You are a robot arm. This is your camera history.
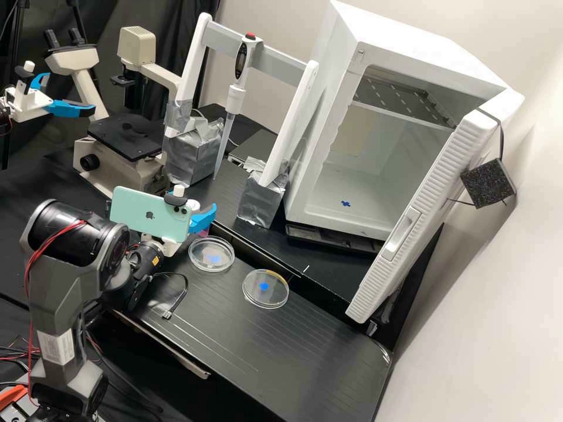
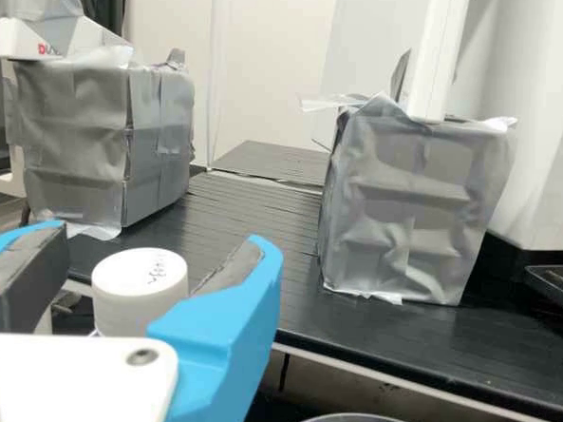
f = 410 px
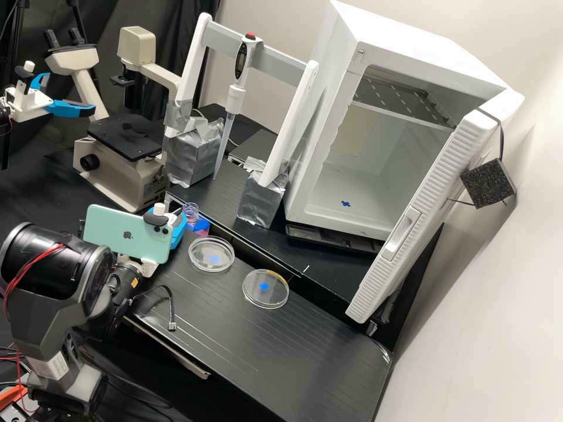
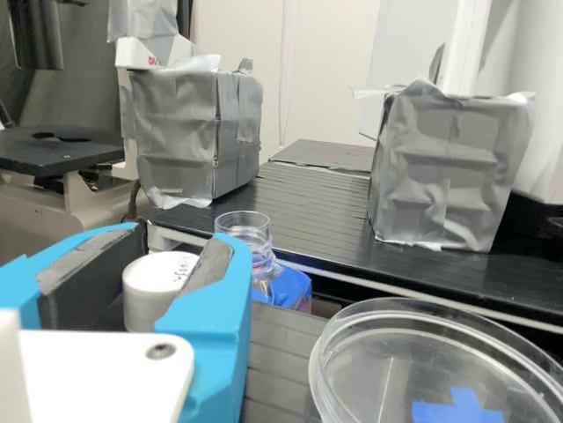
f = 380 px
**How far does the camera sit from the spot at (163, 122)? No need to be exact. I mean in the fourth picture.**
14 inches

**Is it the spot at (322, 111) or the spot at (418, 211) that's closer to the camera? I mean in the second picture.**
the spot at (418, 211)

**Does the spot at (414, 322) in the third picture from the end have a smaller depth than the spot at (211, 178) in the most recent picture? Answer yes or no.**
yes

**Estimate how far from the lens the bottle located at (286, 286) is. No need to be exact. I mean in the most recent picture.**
9 inches

